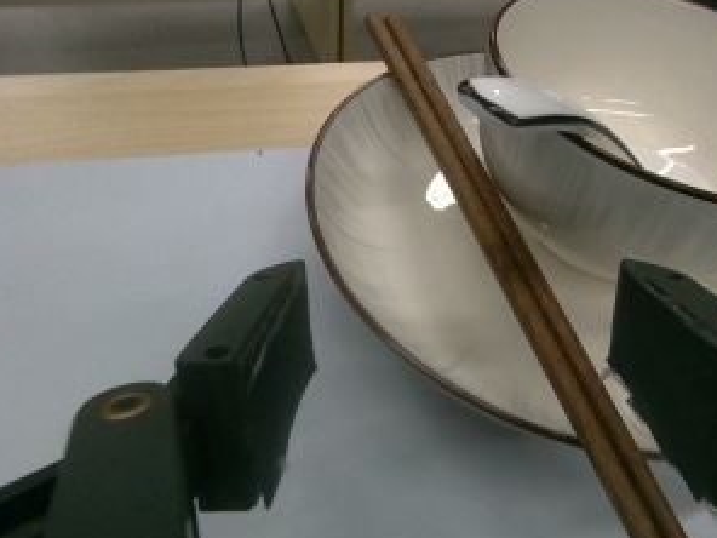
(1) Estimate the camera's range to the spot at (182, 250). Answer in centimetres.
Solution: 18.7 centimetres.
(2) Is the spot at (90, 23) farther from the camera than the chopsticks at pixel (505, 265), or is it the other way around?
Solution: The spot at (90, 23).
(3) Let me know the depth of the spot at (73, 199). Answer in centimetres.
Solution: 19.9 centimetres.
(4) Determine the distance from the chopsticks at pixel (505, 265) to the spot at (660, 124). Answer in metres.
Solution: 0.096 metres.
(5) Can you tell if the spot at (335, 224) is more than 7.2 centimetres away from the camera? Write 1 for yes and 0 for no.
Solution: 1
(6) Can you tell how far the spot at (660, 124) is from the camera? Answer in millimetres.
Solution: 182 millimetres.
